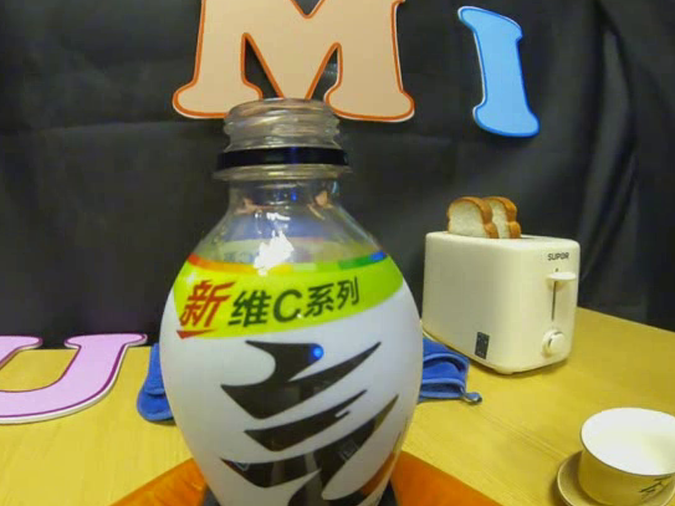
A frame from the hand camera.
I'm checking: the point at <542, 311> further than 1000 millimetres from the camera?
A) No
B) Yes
A)
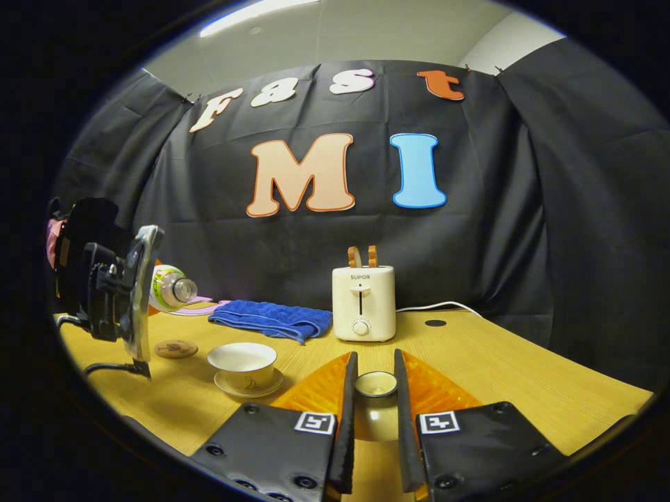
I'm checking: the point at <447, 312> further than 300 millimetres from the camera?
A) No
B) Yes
B)
